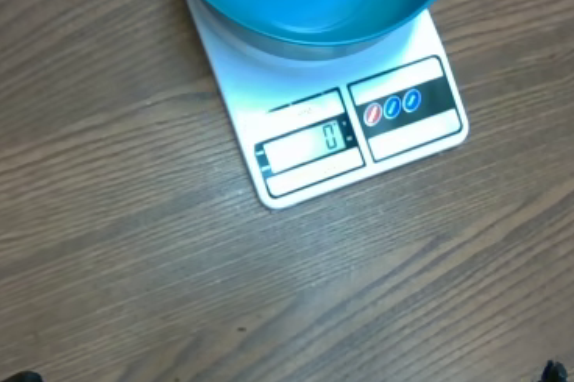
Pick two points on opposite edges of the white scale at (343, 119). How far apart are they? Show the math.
True span ~ 15.2 cm
Opposite edges: (224, 101), (434, 26)
Span in pixels = sqrt((434 - 224)**2 + (101 - 26)**2) = 223 px
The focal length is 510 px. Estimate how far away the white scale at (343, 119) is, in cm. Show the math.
Distance from the camera = focal length * true span / span in pixels = 510 * 15.2 / 223 = 34.8 cm
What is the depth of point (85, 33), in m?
0.349
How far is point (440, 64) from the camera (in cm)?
34.4
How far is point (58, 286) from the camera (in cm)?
33.1
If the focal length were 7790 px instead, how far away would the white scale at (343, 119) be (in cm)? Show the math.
Distance from the camera = focal length * true span / span in pixels = 7790 * 15.2 / 223 = 531.0 cm
